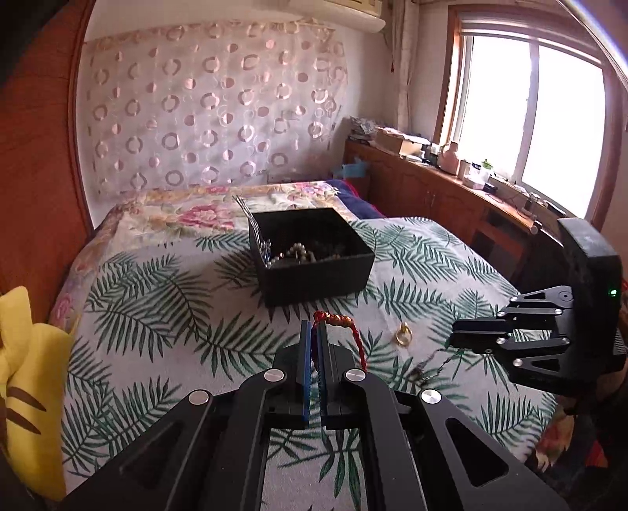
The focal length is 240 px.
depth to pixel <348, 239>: 0.3 meters.
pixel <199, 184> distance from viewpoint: 1.8 meters.
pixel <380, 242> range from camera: 0.4 meters.
